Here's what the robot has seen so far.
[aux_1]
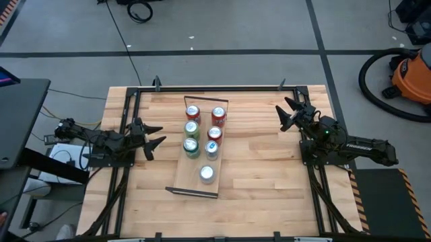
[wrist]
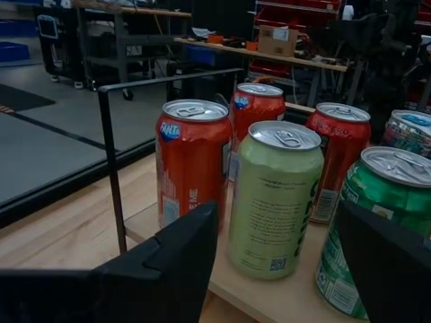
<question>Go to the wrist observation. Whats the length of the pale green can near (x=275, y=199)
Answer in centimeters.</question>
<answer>13.2cm</answer>
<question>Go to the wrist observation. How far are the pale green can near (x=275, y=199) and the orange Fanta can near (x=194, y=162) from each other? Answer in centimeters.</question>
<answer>7.4cm</answer>
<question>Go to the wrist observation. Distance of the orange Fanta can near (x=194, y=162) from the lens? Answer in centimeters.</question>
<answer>23.3cm</answer>
